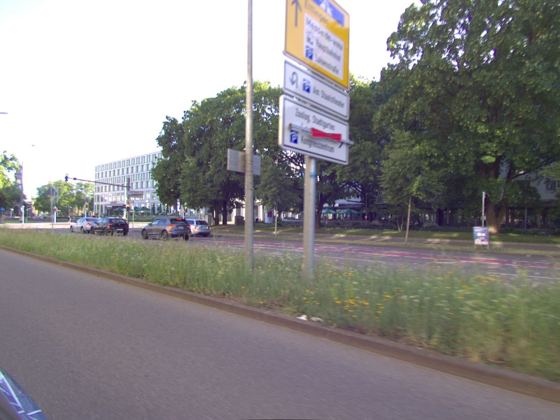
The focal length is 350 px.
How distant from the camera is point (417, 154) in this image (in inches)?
794

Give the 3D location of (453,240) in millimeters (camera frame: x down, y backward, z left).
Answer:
(1968, -23375, -11657)

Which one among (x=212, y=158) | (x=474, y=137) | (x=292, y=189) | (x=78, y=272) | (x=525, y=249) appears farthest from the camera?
(x=212, y=158)

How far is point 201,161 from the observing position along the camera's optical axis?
36.4 meters

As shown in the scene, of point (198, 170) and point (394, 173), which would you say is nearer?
point (394, 173)

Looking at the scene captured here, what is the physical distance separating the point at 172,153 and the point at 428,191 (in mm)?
29632

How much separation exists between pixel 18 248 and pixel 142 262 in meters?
8.51

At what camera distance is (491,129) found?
788 inches

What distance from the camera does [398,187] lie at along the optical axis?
20.9m

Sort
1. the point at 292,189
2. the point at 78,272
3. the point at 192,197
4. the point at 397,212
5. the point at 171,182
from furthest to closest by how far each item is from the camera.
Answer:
the point at 171,182 → the point at 192,197 → the point at 292,189 → the point at 397,212 → the point at 78,272

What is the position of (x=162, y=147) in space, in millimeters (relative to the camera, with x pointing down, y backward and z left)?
(-6875, -39377, 13234)

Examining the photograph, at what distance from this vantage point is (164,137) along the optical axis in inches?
1581

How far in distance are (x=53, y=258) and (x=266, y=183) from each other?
17.3 metres

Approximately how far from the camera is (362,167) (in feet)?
98.7

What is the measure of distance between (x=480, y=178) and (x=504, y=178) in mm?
1271

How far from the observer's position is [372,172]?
90.2 feet

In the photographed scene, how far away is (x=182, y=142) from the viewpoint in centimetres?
3921

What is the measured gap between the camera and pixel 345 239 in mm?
27100

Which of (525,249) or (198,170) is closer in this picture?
(525,249)

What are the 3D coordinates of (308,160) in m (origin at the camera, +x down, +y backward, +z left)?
(-0.82, -5.96, -0.49)

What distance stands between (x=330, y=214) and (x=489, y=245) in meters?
45.5

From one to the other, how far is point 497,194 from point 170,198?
117 ft

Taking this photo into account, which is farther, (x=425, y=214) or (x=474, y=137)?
(x=425, y=214)
